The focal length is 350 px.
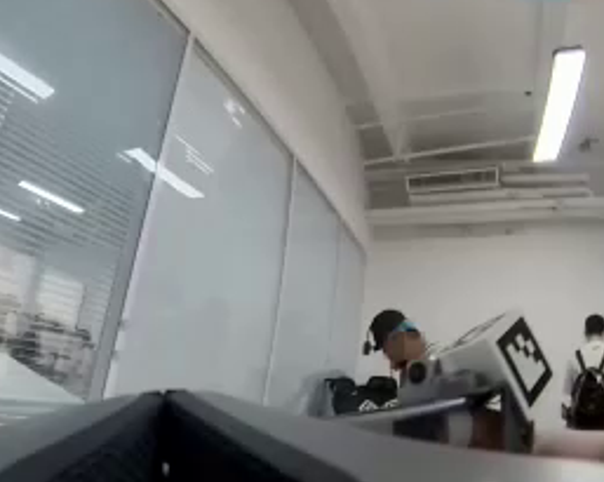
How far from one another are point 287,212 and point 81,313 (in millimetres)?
1384

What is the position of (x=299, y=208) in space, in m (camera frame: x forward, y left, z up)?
(2.206, 0.010, 0.197)

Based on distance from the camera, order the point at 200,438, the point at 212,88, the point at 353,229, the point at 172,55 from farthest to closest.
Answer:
the point at 353,229 → the point at 212,88 → the point at 172,55 → the point at 200,438

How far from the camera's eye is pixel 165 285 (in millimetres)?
1114

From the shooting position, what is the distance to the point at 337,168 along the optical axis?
9.566 ft

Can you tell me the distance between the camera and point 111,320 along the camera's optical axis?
913 millimetres

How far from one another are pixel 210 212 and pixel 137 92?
1.780 ft

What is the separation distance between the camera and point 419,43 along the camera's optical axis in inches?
99.20

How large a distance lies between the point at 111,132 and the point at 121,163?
0.099 m

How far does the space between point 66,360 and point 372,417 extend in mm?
887

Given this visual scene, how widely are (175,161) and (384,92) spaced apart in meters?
2.257

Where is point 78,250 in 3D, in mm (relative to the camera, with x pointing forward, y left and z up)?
(815, 584, -31)

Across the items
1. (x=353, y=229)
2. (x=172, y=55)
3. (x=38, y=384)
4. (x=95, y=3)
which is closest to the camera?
(x=38, y=384)

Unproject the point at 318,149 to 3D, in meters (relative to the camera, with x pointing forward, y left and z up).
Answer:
(2.537, -0.131, 0.633)

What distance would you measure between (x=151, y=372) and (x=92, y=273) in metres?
0.404

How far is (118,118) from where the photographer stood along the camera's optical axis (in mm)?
937

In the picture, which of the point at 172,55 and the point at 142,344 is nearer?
the point at 142,344

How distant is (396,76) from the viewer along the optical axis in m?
2.800

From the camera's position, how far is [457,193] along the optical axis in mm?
3454

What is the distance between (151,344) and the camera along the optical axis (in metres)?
1.048

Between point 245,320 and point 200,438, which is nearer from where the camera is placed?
point 200,438

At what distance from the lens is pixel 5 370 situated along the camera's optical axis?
1.999 feet

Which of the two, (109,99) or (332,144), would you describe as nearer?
(109,99)
